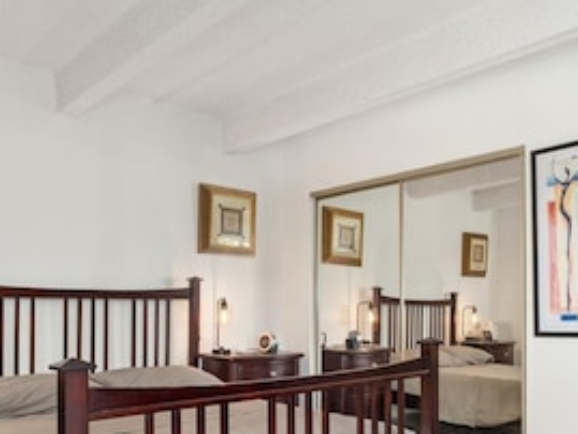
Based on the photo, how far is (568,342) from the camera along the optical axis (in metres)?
3.04

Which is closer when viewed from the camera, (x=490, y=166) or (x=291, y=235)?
(x=490, y=166)

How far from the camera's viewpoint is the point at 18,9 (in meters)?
3.28

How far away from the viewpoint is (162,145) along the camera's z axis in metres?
4.50

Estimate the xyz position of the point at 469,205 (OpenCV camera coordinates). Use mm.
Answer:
(1231, -59, 3878)

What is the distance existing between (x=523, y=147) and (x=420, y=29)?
0.89m

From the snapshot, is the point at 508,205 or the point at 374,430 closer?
the point at 374,430

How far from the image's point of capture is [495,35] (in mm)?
2971

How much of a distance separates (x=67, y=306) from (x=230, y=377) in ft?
3.82

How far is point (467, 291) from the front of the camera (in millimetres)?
3918

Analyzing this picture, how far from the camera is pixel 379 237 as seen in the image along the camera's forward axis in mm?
4334

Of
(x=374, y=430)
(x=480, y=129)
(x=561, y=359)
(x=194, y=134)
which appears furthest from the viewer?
(x=194, y=134)

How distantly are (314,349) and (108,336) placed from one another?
1581mm

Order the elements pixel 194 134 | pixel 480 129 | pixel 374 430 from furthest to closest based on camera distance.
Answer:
1. pixel 194 134
2. pixel 480 129
3. pixel 374 430

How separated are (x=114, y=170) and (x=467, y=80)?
2427 mm

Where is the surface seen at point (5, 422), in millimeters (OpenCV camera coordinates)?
(-1370, 1012, 2786)

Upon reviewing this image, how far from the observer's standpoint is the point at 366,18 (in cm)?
317

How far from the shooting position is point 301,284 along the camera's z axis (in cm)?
472

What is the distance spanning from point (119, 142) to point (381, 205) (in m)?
1.91

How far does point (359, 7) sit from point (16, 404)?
104 inches

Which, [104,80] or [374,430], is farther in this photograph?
[104,80]

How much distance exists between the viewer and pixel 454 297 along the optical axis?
13.1ft

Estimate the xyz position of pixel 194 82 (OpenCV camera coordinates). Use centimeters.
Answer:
(-61, -86, 416)
